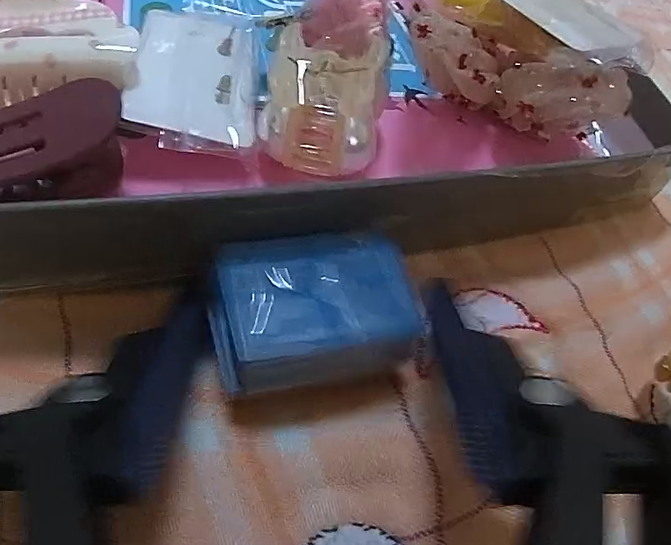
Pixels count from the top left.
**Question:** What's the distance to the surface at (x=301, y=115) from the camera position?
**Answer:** Approx. 13.5 cm.

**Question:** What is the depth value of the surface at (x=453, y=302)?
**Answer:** Approx. 11.3 cm.

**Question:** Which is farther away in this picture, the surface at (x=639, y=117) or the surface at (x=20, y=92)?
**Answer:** The surface at (x=639, y=117).

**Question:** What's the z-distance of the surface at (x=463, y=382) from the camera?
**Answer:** Approx. 9.3 cm.

